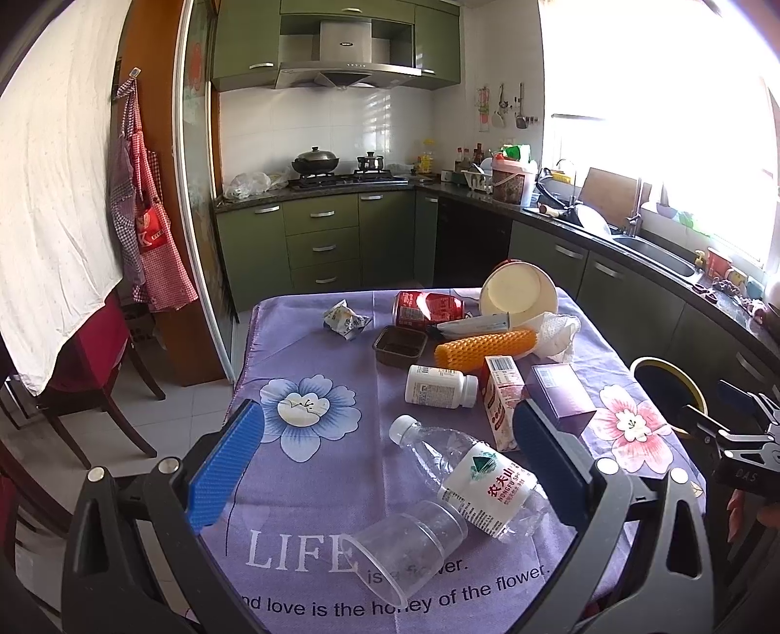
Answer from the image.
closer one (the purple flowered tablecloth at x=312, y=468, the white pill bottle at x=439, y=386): purple flowered tablecloth
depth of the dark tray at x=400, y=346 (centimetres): 44.4
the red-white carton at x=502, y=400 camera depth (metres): 0.295
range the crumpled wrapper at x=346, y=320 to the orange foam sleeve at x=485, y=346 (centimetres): 21.8
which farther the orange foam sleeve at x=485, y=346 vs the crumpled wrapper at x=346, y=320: crumpled wrapper
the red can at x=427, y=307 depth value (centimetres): 46.7
